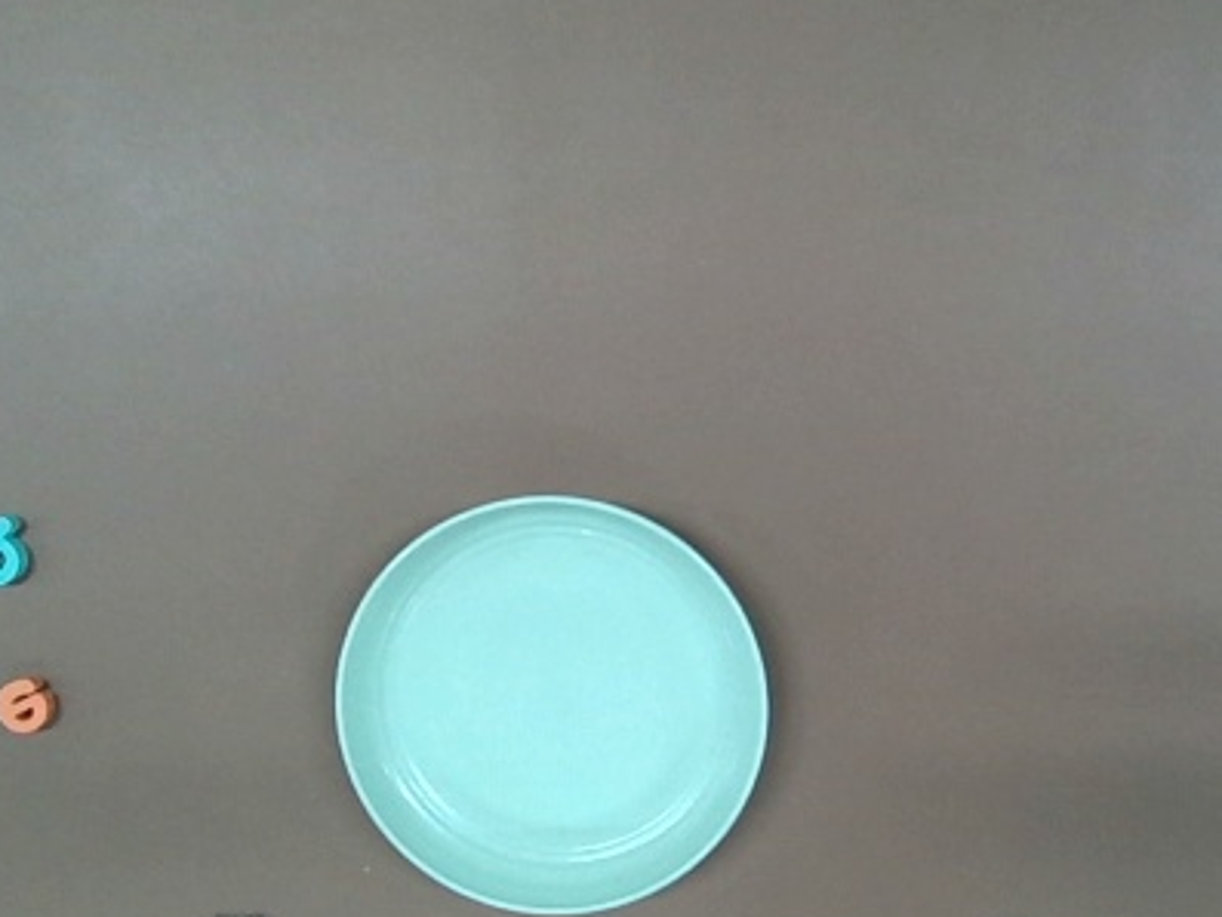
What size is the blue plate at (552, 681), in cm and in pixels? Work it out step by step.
Physical size ≈ 20.0 cm
Opposite edges: (337, 704), (767, 704)
Size in pixels = 767 - 337 = 430 px
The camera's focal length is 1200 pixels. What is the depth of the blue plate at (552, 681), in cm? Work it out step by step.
Distance from the camera = focal length × physical size / size in pixels = 1200 × 20.0 / 430 = 55.8 cm
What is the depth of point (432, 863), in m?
0.563
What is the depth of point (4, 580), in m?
0.566
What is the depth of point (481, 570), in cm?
55.7
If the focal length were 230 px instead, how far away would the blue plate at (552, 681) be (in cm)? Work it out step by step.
Distance from the camera = focal length × physical size / size in pixels = 230 × 20.0 / 430 = 10.7 cm
